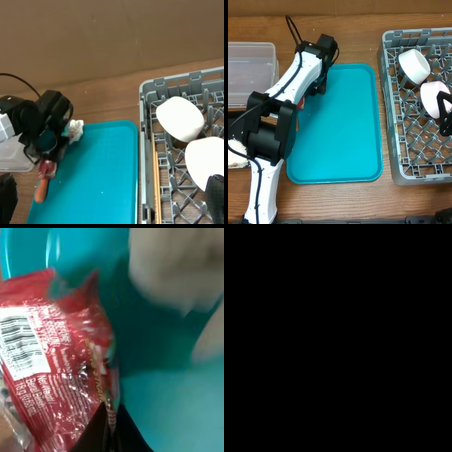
**Question:** Advance the TCP 27 inches along its approach direction: would it remain short of the thin wooden chopstick at <155, 180>?
**Answer:** no

**Question:** Estimate how far the thin wooden chopstick at <155, 180> sits to the left or right of the gripper tips.
**Answer:** right: 4.1 inches

